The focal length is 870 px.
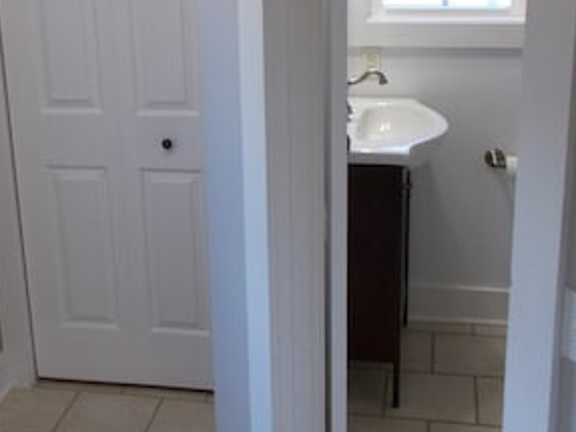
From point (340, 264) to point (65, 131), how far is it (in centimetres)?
127

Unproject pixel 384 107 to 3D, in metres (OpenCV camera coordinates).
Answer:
(0.34, -0.39, 3.14)

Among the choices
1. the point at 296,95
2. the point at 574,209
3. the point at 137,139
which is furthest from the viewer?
the point at 137,139

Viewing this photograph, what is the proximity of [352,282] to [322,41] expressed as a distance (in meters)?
1.21

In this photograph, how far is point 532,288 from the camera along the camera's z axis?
140cm

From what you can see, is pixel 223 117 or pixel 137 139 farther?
pixel 137 139

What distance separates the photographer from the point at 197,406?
305cm

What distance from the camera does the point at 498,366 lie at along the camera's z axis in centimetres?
324

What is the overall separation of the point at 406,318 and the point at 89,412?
1294 millimetres

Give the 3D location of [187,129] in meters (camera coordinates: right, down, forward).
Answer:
(-0.33, -0.28, 2.78)

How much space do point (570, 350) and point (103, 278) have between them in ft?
6.35

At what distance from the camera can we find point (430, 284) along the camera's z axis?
3.51 m

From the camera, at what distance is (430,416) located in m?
2.98

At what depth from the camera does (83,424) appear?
294 cm

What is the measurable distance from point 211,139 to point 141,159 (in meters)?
0.95

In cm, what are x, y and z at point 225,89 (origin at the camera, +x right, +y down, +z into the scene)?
(-13, -27, 184)

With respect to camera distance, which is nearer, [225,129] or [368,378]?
[225,129]

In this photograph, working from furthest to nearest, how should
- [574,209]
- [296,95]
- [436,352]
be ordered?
[436,352], [296,95], [574,209]

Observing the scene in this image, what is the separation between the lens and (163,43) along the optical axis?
2693mm

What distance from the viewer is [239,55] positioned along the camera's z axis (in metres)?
1.75

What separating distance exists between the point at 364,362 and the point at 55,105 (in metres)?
1.36

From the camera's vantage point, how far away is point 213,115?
1914 mm

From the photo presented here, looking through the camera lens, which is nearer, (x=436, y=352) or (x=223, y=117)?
(x=223, y=117)
